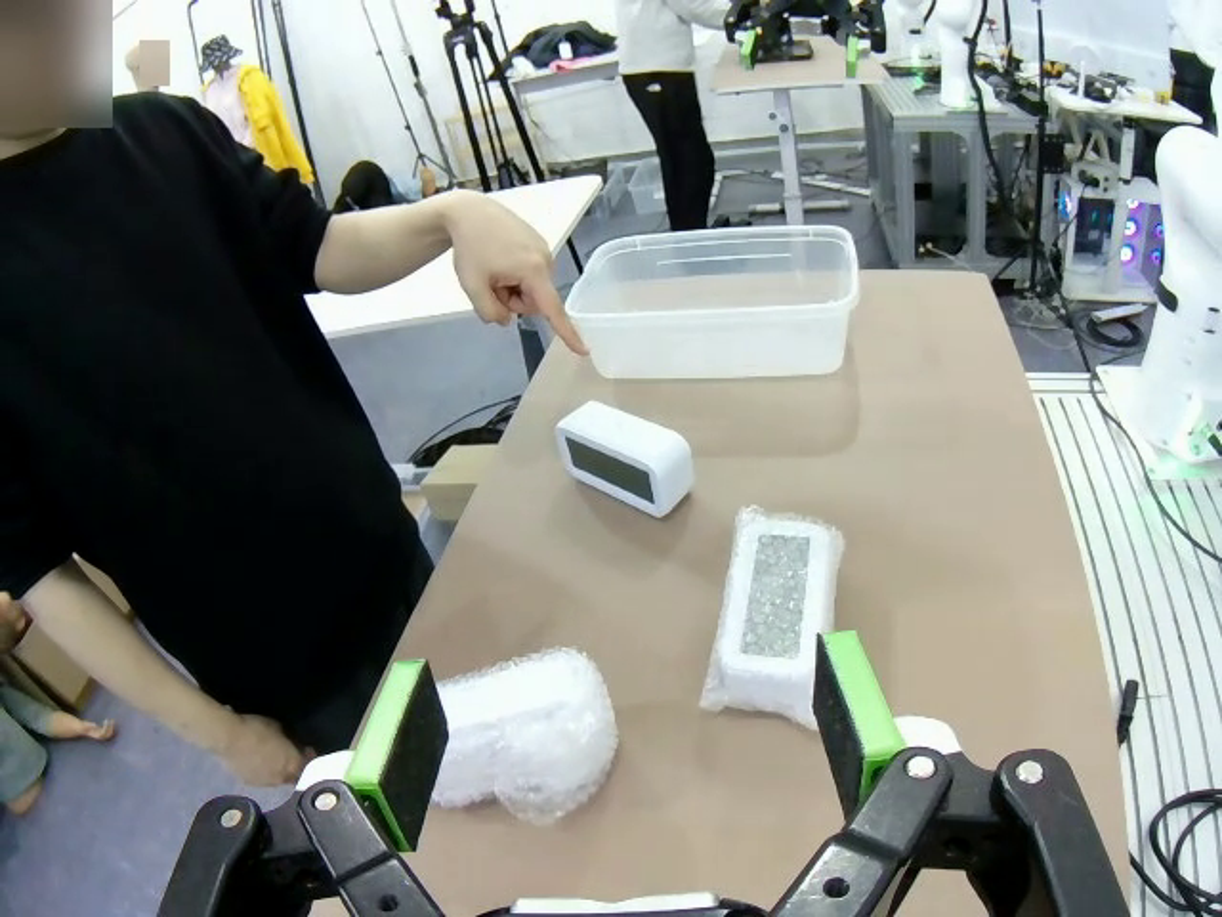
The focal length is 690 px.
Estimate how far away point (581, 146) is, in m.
3.736
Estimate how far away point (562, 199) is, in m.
1.363
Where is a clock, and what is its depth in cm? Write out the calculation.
Position in the image: (634, 459)
Opposite edges: (558, 425), (691, 486)
Span in the image = sqrt((691 - 558)**2 + (486 - 425)**2) = 146 px
Real span ~ 14.0 cm
Distance from the camera = focal length * real span / span in the image = 690 * 14.0 / 146 = 66.2 cm
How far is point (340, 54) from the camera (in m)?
3.685
